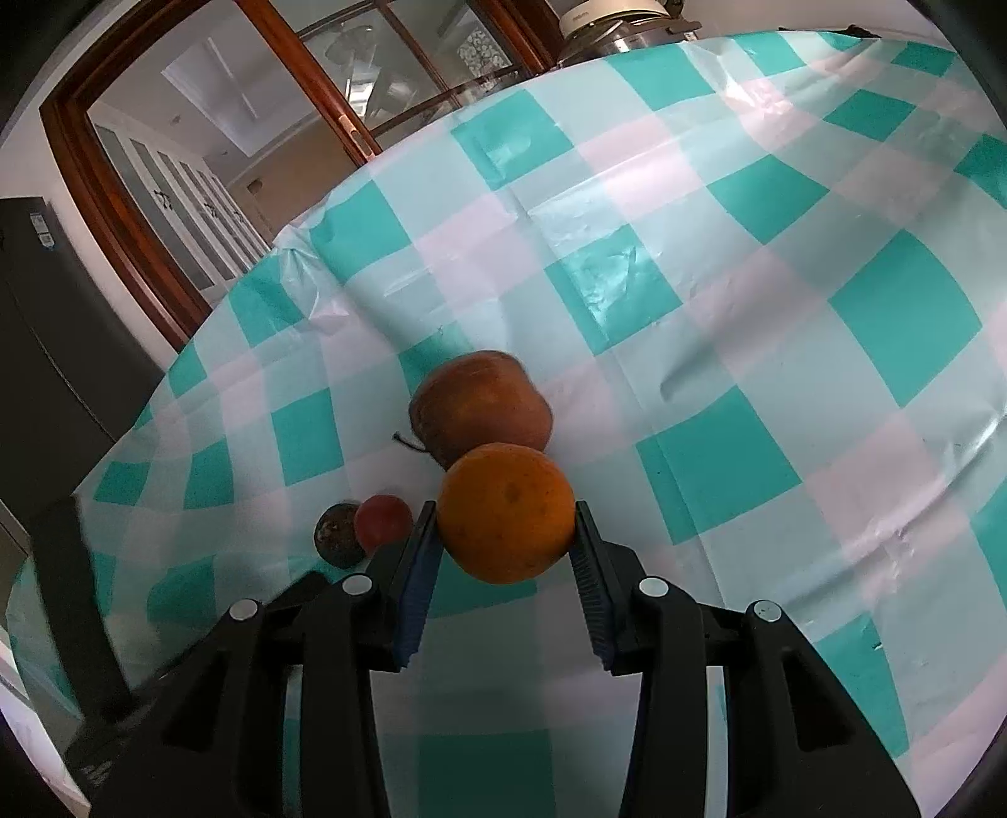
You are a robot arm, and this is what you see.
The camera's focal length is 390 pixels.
Does the orange @ (505, 506) have a width above 2 centimeters?
Answer:
yes
Does sliding the shrivelled dark fruit @ (477, 399) across to the orange @ (505, 506) bring it closer to the camera or take it farther from the camera?
Answer:
closer
Could you work out how the shrivelled dark fruit @ (477, 399) must move to reach the small red tomato @ (382, 518), in terms of the camera's left/right, up/down and forward/back? [cm]
Answer:
5.1 centimeters left, 5.9 centimeters down, 2.7 centimeters forward
